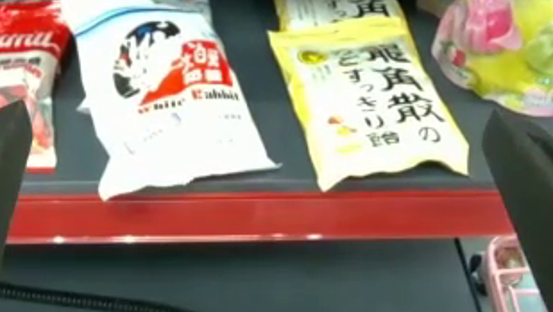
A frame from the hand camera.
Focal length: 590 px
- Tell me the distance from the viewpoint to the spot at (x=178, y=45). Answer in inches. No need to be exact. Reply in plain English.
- That's 16 inches.
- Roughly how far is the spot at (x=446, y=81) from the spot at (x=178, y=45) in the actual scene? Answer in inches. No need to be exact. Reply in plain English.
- The distance is about 9 inches.
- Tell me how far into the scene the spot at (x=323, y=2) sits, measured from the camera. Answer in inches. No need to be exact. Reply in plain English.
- Roughly 20 inches from the viewpoint.
